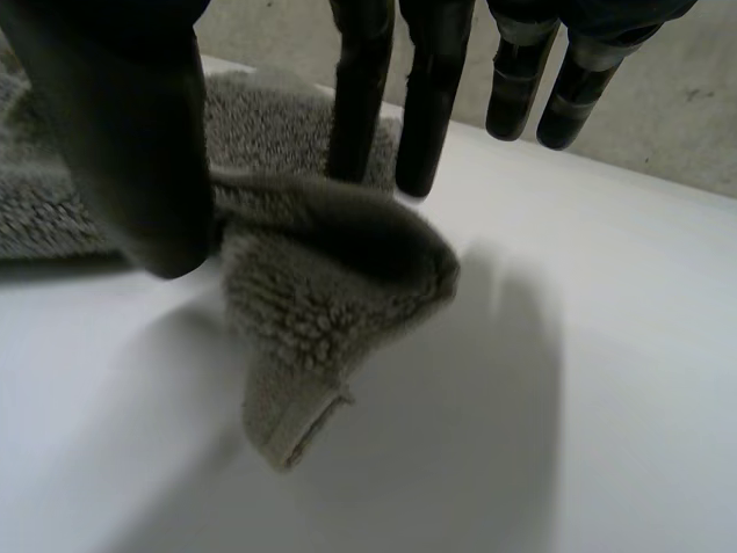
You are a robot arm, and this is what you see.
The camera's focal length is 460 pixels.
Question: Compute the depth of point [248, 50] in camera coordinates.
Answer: 76.8 cm.

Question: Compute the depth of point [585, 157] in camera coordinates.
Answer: 63.2 cm.

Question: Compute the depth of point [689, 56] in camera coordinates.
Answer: 55.4 cm.

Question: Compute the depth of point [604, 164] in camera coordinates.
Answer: 61.9 cm.

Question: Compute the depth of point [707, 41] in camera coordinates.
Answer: 54.3 cm.

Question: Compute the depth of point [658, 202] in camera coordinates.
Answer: 52.3 cm.

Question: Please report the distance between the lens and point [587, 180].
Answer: 53.3 cm.

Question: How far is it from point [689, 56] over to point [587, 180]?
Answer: 20.8 cm.

